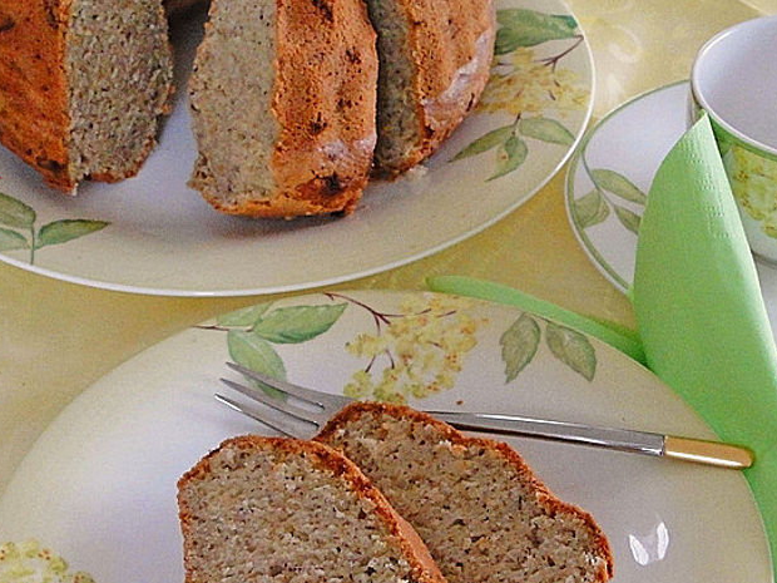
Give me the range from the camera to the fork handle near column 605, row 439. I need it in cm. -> around 48 cm
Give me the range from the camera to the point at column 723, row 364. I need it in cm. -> around 49 cm
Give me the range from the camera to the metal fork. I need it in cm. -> around 50 cm
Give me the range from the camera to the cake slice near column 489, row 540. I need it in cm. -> around 47 cm
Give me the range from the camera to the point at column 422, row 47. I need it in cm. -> around 55 cm
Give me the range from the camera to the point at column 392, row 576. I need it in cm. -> around 45 cm
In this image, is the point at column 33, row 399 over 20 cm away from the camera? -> yes
